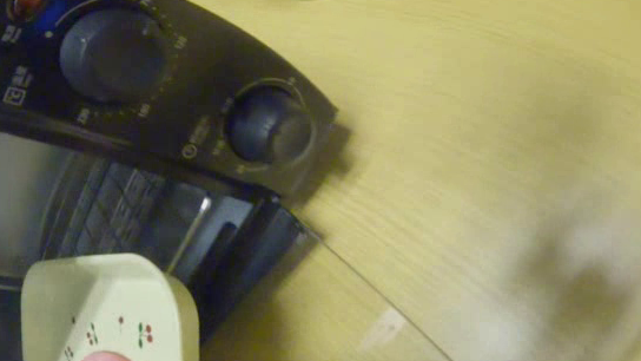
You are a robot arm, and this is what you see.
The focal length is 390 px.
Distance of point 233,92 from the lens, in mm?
Approx. 146 mm
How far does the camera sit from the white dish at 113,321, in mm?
Approx. 152 mm
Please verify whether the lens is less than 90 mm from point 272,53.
No
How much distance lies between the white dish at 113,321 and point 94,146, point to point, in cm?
Approx. 10.3 cm
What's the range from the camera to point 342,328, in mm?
Approx. 187 mm
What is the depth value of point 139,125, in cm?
Approx. 12.3 cm
